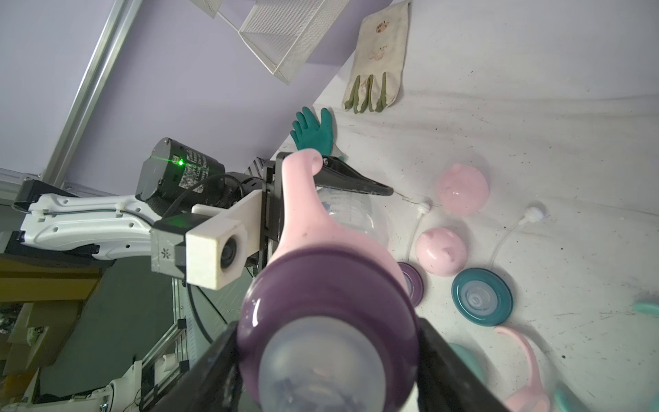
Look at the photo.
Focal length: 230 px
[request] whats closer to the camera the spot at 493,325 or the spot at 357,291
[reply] the spot at 357,291
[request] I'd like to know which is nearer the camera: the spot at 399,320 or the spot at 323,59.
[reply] the spot at 399,320
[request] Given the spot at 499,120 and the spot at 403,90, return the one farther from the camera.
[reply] the spot at 403,90
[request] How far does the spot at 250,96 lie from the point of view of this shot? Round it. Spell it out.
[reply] sixty centimetres
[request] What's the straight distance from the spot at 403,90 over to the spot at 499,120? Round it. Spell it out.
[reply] nineteen centimetres
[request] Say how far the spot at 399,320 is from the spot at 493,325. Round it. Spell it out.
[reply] thirty-one centimetres
